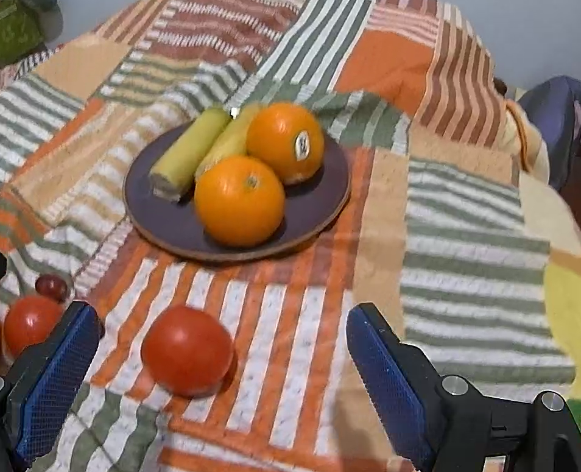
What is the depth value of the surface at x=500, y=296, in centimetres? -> Around 25.4 centimetres
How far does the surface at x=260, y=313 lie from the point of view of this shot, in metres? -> Around 0.223 metres
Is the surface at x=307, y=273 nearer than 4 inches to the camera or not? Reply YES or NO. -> NO
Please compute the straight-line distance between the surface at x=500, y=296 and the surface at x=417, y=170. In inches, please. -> Around 5.6 inches
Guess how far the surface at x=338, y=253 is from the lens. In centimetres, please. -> Around 27.1 centimetres
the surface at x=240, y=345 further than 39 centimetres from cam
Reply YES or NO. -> NO
